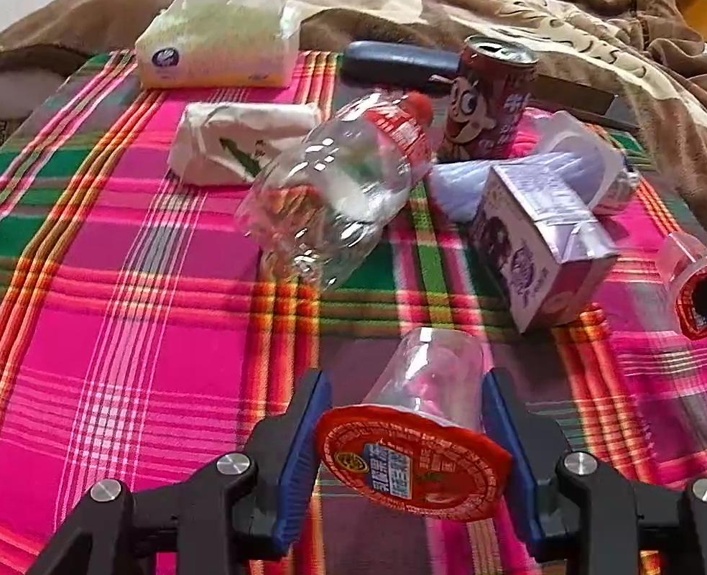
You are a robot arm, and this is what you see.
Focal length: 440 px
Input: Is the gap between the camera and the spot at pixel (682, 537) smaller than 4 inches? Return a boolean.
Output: True
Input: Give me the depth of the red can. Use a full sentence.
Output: Along the camera's viewing axis, the red can is 9.5 inches out.
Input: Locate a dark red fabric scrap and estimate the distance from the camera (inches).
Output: I can't see the dark red fabric scrap here.
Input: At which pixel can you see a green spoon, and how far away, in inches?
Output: The camera can't see the green spoon from here.
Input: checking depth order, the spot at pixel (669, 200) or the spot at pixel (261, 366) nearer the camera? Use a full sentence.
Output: Looking at the spot at pixel (669, 200) and the spot at pixel (261, 366), what sits nearer the lens is the spot at pixel (261, 366).
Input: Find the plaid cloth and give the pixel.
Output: (77, 279)
